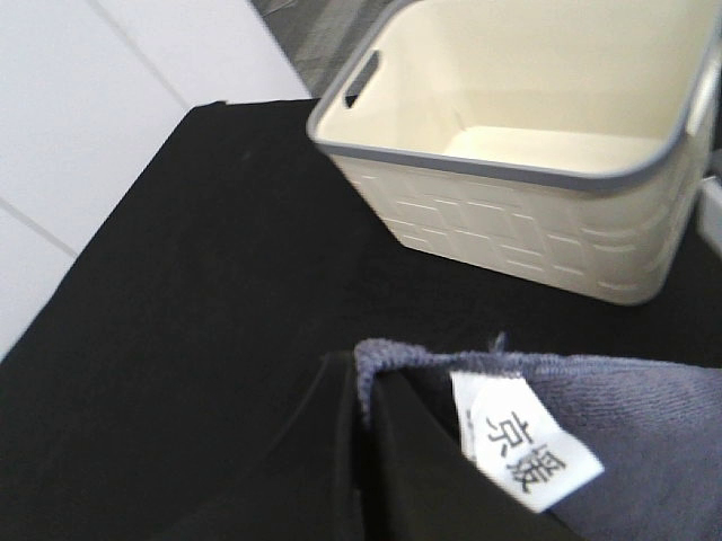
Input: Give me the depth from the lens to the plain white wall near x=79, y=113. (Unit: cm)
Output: 106.8
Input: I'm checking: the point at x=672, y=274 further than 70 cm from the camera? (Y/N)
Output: N
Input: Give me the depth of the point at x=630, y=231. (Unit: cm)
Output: 45.3
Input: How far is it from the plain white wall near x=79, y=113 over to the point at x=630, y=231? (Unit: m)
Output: 0.999
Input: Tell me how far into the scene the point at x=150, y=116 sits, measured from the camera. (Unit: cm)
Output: 118.6
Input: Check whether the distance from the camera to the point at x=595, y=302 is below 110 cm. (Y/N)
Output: Y
